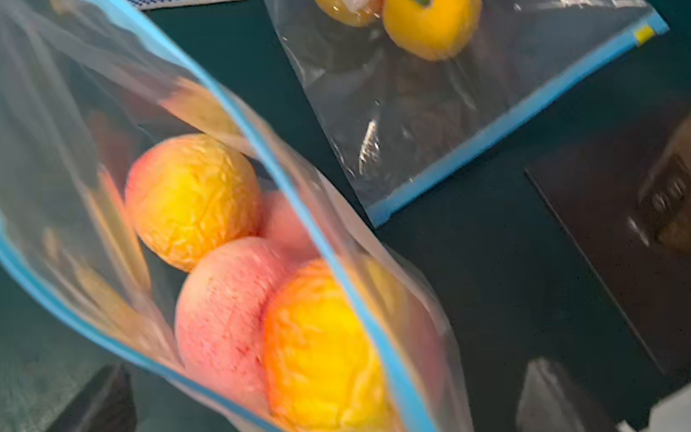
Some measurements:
Depth to the spot at (565, 217), please. [centimetres]
41.2 cm

Depth to the spot at (496, 253), please. [centimetres]
40.8 cm

Depth to the spot at (558, 14), please. [centimetres]
44.2 cm

Depth to the spot at (206, 242), please. [centimetres]
30.3 cm

Depth to the spot at (364, 217), please. [centimetres]
42.8 cm

Depth to the spot at (579, 5), please. [centimetres]
44.0 cm

Judging from the image, how far is the spot at (558, 14) from the spot at (364, 217)? [centimetres]
21.5 cm

